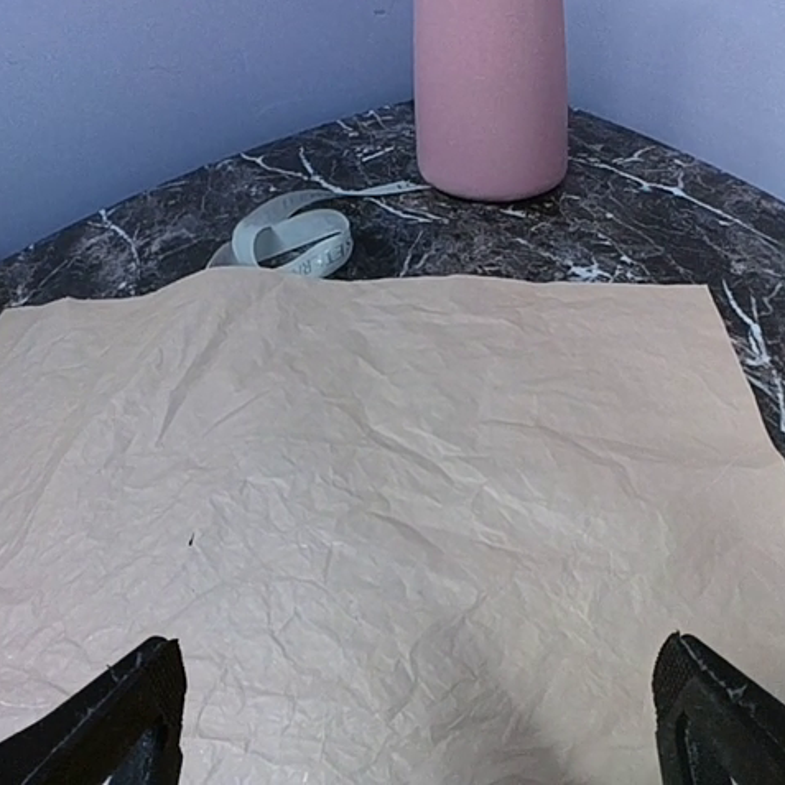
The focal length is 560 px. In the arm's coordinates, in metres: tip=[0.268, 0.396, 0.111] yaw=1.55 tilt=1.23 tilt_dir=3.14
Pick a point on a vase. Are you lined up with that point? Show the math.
Vase: pixel (489, 51)
Where the gripper would land if it went straight down: (438, 753)
Error right in the image ≈ 0.049 m
Error up in the image ≈ 0.355 m
Image right, in the arm's axes = (cos(yaw), sin(yaw)) = (cos(1.55), sin(1.55)) = (0.021, 1.000)
Image up, in the arm's axes = (-sin(yaw), cos(yaw)) = (-1.000, 0.021)
Move = error right * image right + error up * image up = 0.049 * (0.021, 1.000) + 0.355 * (-1.000, 0.021) = (-0.354, 0.056) m
Goal = tip + move = (0.268, 0.396) + (-0.354, 0.056) = (-0.086, 0.452) m
Distance to move = sqrt((-0.354)^2 + 0.056^2) = 0.358 m
Lined up (within 0.02 m)? 0.358 >= 0.02, so no
